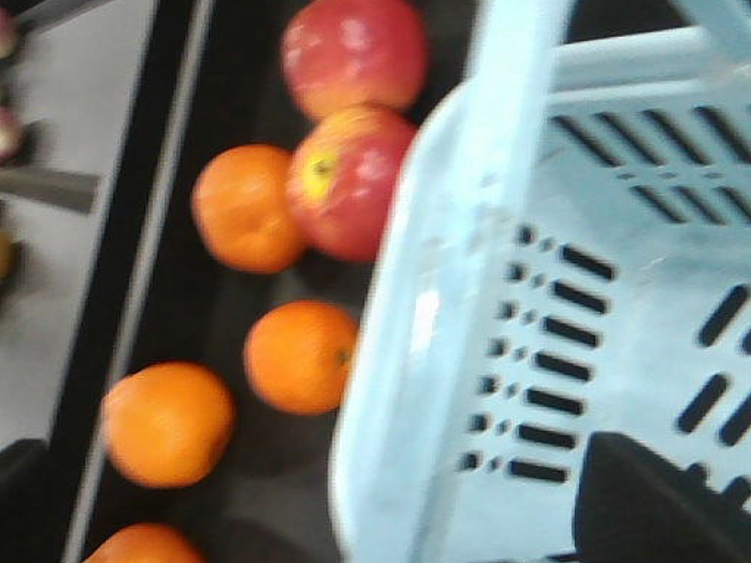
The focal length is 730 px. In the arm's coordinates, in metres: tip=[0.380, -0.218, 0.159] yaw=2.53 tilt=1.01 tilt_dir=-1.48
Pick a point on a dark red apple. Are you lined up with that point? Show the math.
Dark red apple: pixel (354, 47)
Where the gripper would land if it went straight down: (368, 489)
Error right in the image ≈ -0.159 m
Error up in the image ≈ 0.278 m
Image right, in the arm's axes = (cos(yaw), sin(yaw)) = (cos(2.53), sin(2.53)) = (-0.819, 0.574)
Image up, in the arm's axes = (-sin(yaw), cos(yaw)) = (-0.574, -0.819)
Move = error right × image right + error up × image up = -0.159 × (-0.819, 0.574) + 0.278 × (-0.574, -0.819) = (-0.029, -0.319) m
New position = tip + move = (0.380, -0.218) + (-0.029, -0.319) = (0.351, -0.537) m
Length of the move = √((-0.029)² + (-0.319)²) = 0.320 m
Lined up (within 0.02 m)? 0.320 ≥ 0.02, so no
